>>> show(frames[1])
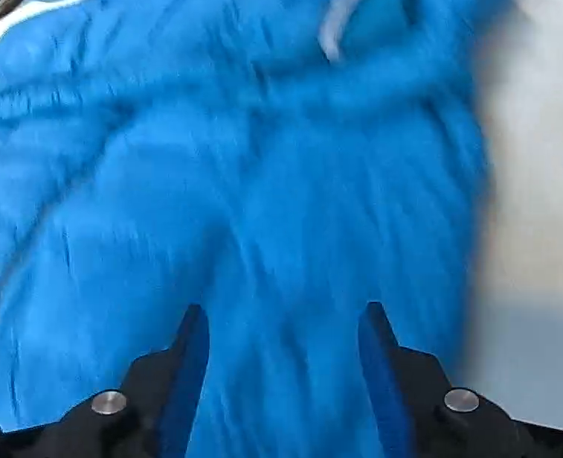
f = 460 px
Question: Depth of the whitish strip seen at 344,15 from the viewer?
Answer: The whitish strip seen at 344,15 sits about 26.7 cm away.

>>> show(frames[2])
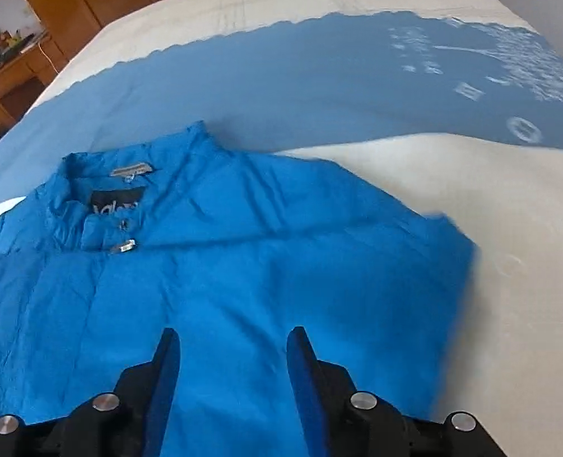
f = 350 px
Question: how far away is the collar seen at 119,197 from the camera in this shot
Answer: 27.8 cm.

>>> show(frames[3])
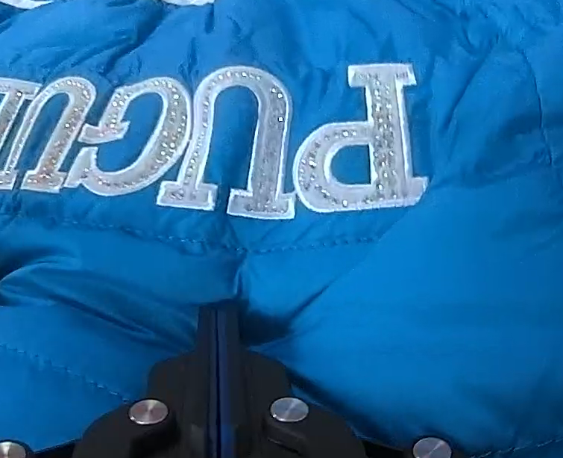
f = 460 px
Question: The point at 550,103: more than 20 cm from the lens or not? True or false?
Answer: False

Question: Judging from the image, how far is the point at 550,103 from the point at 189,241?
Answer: It's about 11.6 cm.

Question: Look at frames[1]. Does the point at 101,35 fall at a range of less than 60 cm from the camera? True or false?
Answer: True

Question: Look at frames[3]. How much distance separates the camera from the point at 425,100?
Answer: The depth is 13.4 cm.

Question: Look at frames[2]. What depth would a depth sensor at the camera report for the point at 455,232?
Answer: I'd estimate 16.3 cm.

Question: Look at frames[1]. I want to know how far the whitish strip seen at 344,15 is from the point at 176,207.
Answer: Approximately 16.1 cm.

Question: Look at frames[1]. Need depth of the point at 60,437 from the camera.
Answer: Looks like 6.5 cm.

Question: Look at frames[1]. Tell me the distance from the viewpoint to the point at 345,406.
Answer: Its depth is about 14.7 cm.

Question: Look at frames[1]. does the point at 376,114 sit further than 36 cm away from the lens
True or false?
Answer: False

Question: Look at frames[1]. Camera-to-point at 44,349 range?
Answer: 19.3 cm, roughly.

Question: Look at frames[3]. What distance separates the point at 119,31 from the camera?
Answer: 18.1 cm.

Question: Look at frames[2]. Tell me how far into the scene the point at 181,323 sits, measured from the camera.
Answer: 18.1 cm.

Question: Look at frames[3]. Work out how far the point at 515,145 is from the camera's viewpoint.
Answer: Depth: 11.6 cm.

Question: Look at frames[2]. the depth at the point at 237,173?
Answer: It's 24.5 cm away.

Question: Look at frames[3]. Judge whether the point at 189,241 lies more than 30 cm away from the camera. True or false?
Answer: False

